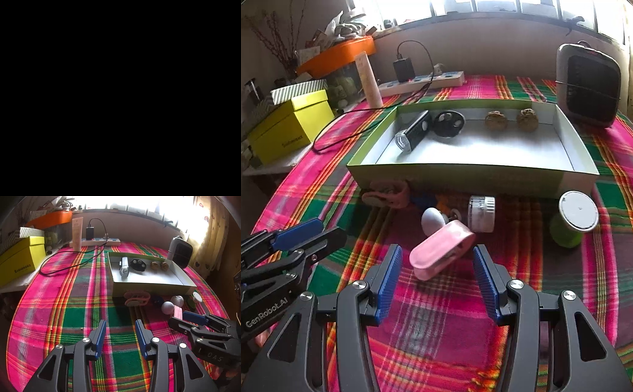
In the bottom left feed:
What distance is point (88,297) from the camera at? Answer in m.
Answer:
around 0.167 metres
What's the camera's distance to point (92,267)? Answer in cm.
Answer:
around 24.0 centimetres
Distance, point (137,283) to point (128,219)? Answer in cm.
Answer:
around 56.4 centimetres
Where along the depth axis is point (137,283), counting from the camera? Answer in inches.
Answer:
around 6.2 inches
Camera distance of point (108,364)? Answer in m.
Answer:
around 0.097 metres
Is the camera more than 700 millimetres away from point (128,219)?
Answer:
no
